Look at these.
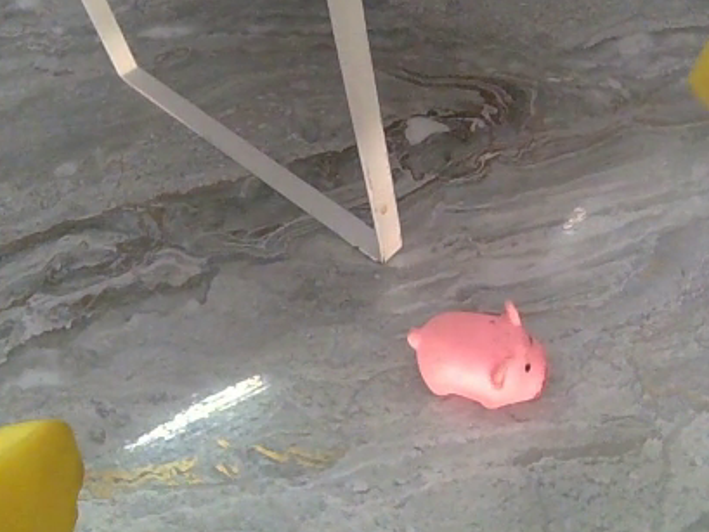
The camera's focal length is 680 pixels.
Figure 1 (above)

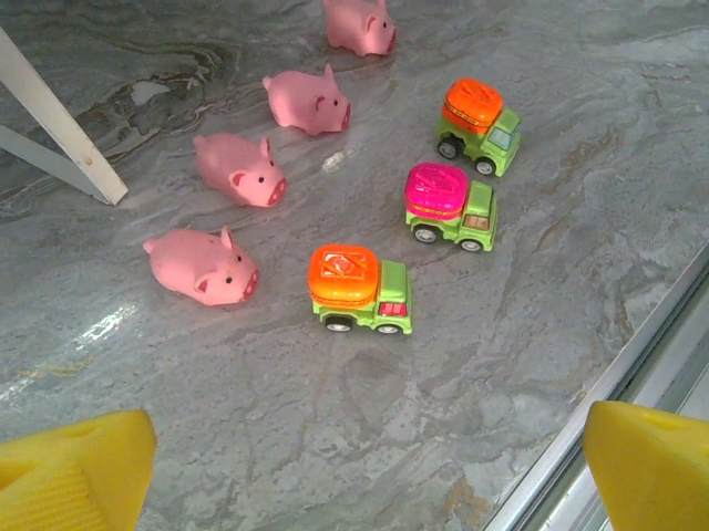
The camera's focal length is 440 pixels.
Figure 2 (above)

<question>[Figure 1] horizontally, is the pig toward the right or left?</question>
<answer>Right.</answer>
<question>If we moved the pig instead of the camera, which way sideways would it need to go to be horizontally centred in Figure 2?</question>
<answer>Right.</answer>
